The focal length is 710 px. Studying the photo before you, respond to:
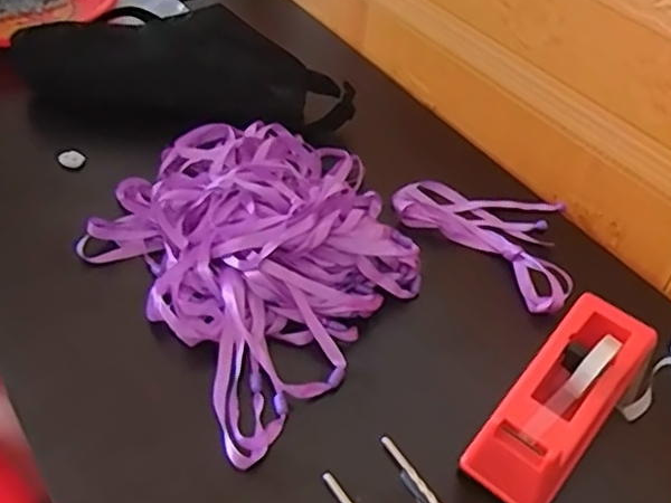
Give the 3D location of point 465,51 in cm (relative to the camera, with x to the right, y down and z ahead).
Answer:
(14.2, -21.7, 76.6)

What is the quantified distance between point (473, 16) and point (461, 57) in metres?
0.066

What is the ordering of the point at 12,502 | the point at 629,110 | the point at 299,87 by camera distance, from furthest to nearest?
1. the point at 12,502
2. the point at 299,87
3. the point at 629,110

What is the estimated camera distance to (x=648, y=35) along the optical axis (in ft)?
1.847

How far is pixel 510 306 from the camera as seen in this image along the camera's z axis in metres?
0.588

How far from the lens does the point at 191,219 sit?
608mm

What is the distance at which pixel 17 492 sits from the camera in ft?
3.998

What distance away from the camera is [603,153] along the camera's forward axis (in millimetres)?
660

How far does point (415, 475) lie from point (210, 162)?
0.335 m

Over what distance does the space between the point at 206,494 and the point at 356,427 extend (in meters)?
0.112

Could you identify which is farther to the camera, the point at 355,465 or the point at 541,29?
the point at 541,29

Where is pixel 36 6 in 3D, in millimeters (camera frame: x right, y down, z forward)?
(-398, -327, 953)

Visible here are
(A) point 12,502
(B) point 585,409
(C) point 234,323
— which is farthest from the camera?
(A) point 12,502

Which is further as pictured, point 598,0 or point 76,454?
point 598,0

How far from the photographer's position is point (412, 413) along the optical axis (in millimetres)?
519

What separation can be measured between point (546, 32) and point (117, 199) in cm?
42.1

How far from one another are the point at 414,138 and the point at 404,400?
0.604 metres

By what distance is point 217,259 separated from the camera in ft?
1.906

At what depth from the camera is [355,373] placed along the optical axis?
54.4 centimetres

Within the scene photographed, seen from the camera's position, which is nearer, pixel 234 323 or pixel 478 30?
pixel 234 323

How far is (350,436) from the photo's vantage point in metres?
0.499

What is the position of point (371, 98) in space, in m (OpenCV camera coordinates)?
(0.056, -0.235, 1.090)

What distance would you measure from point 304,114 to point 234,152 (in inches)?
5.27
